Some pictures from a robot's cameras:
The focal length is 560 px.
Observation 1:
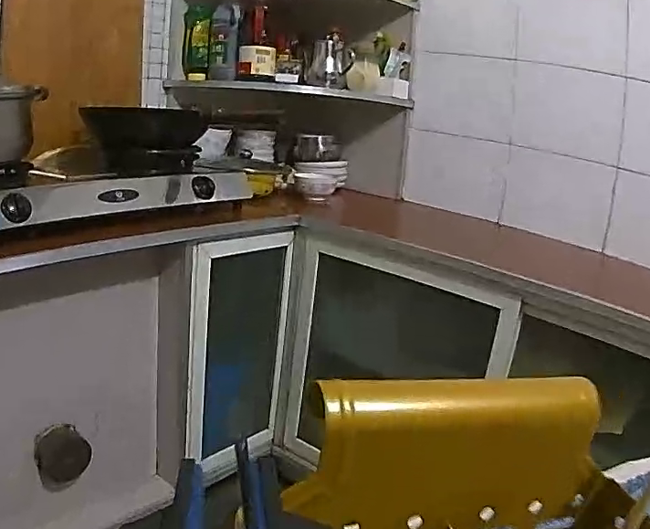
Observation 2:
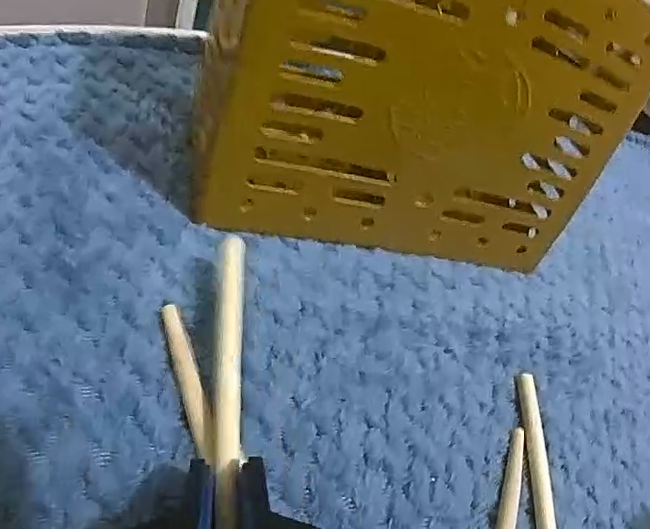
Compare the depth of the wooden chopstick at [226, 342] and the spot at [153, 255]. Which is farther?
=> The spot at [153, 255] is further.
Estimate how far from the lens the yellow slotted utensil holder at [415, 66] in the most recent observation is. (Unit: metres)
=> Estimated at 0.17 m.
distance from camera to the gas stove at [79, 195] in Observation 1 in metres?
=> 0.93 m from the camera.
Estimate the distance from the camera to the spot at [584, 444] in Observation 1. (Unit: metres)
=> It's 0.18 m away.
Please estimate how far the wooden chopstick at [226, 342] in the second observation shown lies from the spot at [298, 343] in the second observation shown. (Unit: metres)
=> Best guess: 0.03 m.
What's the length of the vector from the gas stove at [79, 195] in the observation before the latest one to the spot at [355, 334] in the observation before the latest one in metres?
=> roughly 0.69 m
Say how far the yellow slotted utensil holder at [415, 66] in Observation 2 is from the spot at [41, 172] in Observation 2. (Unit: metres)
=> Roughly 0.13 m in a straight line.
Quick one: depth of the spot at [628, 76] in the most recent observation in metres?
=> Maybe 0.18 m.
